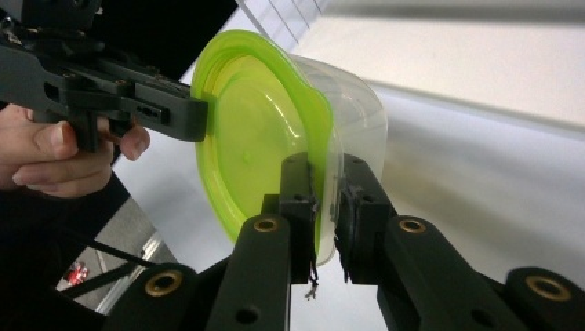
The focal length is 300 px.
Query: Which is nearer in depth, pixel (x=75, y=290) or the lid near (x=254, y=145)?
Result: The lid near (x=254, y=145).
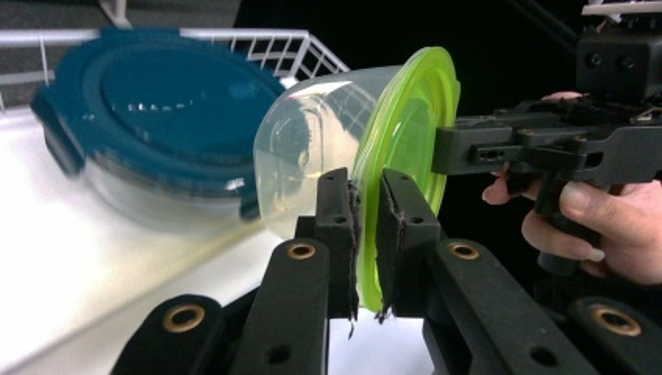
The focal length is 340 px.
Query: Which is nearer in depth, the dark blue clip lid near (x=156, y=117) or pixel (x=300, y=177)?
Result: Pixel (x=300, y=177).
